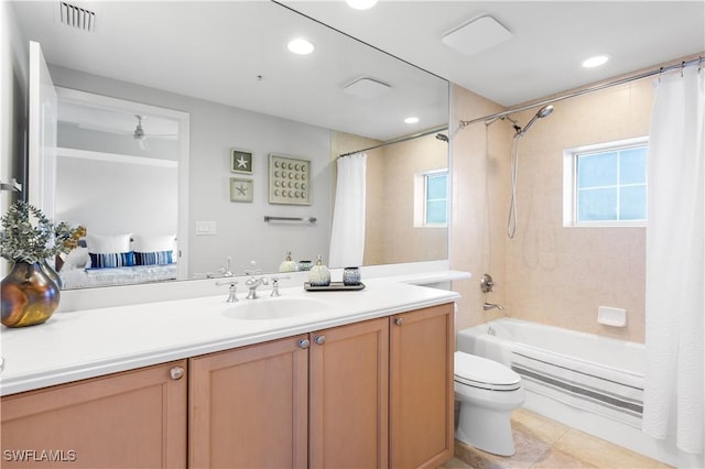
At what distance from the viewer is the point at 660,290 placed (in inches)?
77.0

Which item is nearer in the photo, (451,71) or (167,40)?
(167,40)

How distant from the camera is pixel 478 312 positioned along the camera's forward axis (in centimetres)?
288

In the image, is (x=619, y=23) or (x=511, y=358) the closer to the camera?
(x=619, y=23)

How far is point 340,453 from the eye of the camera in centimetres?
129

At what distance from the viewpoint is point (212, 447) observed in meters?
0.99

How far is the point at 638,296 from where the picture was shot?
238 centimetres

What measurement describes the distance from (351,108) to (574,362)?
209 cm

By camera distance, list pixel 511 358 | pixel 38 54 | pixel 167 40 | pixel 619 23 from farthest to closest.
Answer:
pixel 511 358, pixel 619 23, pixel 167 40, pixel 38 54

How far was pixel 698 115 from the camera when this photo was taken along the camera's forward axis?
1900 mm

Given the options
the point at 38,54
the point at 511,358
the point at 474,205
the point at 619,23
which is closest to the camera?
the point at 38,54

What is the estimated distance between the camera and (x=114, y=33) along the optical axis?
141 centimetres

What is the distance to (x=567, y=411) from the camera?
2.19 metres

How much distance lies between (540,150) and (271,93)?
2269 millimetres

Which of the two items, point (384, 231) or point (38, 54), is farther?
point (384, 231)

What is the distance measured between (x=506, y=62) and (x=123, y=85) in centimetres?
222

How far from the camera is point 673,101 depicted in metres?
1.98

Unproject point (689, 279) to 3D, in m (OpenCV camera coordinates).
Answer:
(1.79, 0.24, 1.84)

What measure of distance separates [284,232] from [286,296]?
1.27 ft

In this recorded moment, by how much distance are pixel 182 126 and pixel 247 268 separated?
28.1 inches

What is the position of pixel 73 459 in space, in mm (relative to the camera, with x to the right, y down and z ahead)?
(-663, 535, 821)

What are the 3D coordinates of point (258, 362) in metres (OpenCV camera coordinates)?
(-0.30, 0.40, 1.09)

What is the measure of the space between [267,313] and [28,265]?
0.82 metres
